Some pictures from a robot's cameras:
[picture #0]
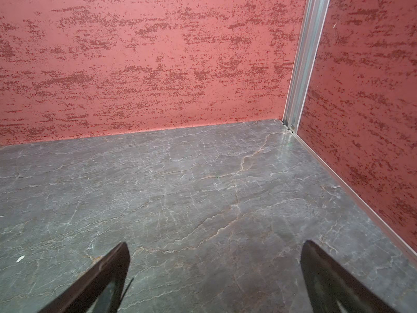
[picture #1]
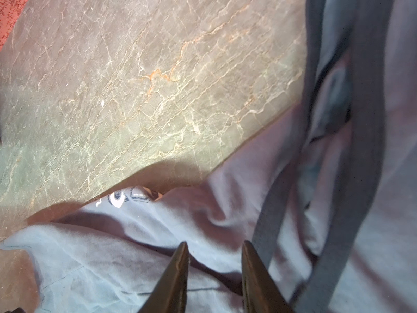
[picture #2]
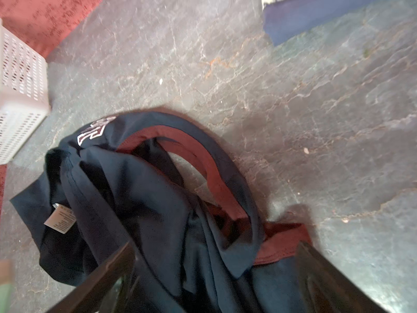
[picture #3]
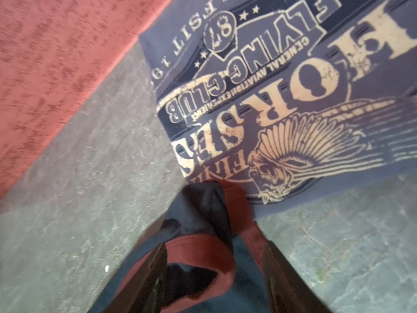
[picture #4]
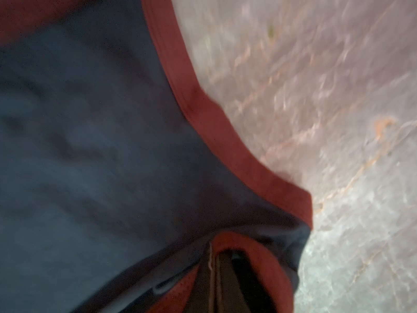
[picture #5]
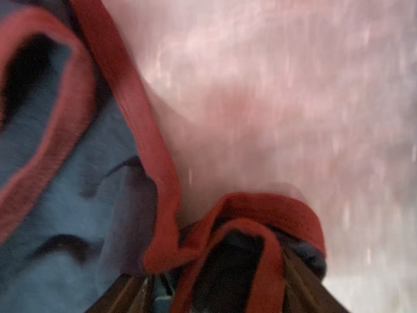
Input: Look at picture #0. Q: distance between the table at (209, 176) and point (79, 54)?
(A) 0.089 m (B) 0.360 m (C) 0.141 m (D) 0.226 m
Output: B
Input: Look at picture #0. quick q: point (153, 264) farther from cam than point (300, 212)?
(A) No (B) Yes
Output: A
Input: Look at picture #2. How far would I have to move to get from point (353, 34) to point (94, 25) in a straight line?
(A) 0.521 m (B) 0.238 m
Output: A
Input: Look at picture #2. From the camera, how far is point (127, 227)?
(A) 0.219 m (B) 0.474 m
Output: A
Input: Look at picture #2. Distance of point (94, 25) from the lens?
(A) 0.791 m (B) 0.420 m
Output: B
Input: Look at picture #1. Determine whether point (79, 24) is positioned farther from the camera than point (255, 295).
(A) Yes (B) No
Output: A
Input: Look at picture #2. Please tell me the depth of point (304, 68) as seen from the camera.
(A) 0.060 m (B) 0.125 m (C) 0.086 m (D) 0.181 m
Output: D
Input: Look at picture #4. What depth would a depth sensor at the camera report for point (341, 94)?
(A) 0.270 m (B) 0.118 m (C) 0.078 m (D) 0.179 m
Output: B
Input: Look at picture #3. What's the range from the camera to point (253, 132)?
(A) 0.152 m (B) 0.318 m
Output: A
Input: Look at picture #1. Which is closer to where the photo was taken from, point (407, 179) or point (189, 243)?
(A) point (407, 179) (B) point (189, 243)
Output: A
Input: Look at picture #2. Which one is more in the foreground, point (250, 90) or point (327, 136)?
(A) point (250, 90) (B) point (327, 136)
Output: B
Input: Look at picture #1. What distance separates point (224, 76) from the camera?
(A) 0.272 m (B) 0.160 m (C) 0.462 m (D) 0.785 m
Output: B
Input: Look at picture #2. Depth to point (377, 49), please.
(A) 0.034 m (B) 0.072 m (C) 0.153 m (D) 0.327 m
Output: C
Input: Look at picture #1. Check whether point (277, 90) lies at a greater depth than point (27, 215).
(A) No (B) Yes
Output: A
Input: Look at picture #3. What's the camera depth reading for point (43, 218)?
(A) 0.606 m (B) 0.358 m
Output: B
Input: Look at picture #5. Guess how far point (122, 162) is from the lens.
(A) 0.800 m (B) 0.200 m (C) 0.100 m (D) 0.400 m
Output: C
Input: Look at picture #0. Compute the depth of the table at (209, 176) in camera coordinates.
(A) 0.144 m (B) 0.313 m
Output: B
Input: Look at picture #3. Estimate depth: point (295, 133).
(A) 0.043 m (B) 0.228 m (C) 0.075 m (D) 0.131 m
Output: D
